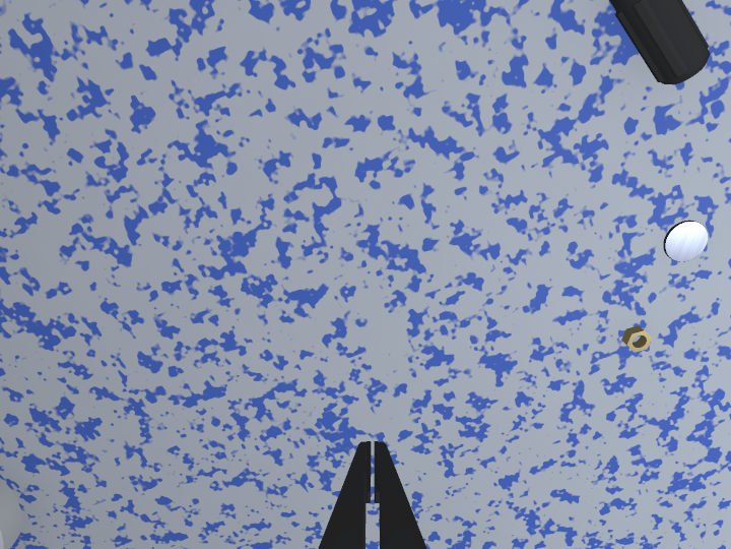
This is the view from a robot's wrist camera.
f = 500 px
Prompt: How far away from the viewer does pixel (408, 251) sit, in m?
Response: 0.277 m, roughly.

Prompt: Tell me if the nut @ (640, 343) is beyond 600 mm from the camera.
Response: no

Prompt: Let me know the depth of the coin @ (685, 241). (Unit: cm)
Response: 27.6 cm.

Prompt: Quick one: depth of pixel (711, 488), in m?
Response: I'd say 0.339 m.

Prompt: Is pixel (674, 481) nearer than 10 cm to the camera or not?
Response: no

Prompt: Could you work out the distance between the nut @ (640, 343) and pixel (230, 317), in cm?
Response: Somewhere around 24.2 cm.

